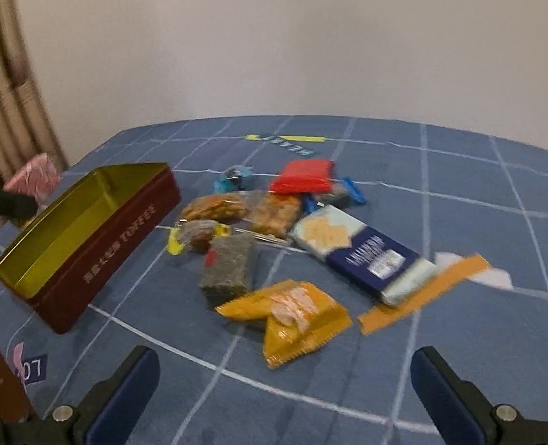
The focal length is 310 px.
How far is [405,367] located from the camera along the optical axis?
16.8cm

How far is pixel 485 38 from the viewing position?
338 millimetres

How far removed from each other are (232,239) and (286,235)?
52 millimetres

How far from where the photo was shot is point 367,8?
1.319ft

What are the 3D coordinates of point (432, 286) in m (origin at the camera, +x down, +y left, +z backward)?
(0.048, -0.125, -0.215)

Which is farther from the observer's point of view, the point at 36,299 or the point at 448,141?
the point at 448,141

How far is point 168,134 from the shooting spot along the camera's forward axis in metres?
0.640

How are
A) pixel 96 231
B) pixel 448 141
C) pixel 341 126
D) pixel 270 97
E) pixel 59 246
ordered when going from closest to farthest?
pixel 96 231 < pixel 59 246 < pixel 448 141 < pixel 341 126 < pixel 270 97

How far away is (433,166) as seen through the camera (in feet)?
1.191

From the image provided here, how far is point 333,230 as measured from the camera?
26.4cm

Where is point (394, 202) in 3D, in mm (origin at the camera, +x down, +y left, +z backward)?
(-24, -129, -310)

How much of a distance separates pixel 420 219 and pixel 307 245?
12.2 centimetres

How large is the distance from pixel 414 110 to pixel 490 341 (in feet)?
1.418

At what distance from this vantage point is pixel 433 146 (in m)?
0.412

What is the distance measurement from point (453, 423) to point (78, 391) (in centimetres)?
25.4

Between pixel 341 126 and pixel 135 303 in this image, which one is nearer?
pixel 135 303

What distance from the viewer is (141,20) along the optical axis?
1.850 feet

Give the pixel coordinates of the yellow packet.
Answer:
[290,316]
